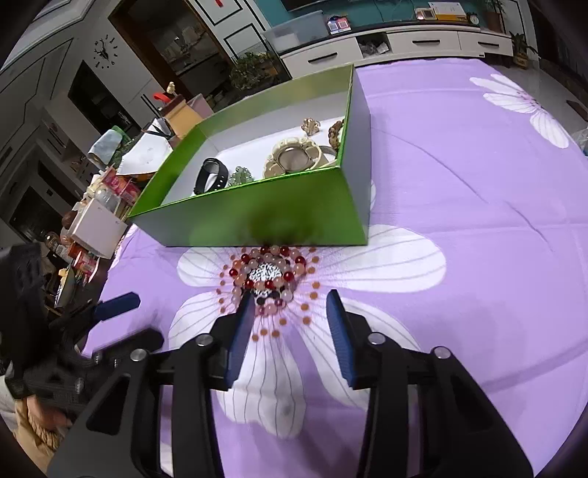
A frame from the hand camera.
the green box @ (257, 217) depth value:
16.1 cm.
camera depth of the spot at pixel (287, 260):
18.0 cm.
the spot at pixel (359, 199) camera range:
13.6 cm.
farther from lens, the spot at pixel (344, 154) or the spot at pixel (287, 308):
The spot at pixel (287, 308).
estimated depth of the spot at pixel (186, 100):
218.8 cm.
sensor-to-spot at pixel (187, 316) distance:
19.8 cm.
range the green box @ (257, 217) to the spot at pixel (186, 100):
292.0 cm.
